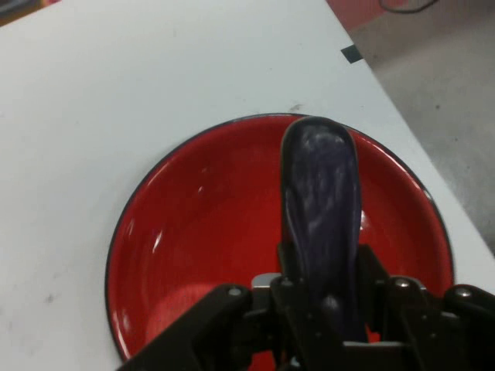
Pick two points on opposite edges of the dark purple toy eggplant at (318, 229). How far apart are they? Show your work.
Actual size ≈ 2.8 cm
Opposite edges: (283, 231), (359, 228)
Size in pixels = √((359 − 283)² + (231 − 228)²) = 76 px
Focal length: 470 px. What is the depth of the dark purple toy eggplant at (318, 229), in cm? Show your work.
Depth = focal length × actual size ÷ size in pixels = 470 × 2.8 ÷ 76 = 17.3 cm
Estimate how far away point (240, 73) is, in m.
0.448
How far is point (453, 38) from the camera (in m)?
1.130
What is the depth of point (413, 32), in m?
1.152
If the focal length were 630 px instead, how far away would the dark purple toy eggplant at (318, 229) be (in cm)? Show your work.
Depth = focal length × actual size ÷ size in pixels = 630 × 2.8 ÷ 76 = 23.2 cm
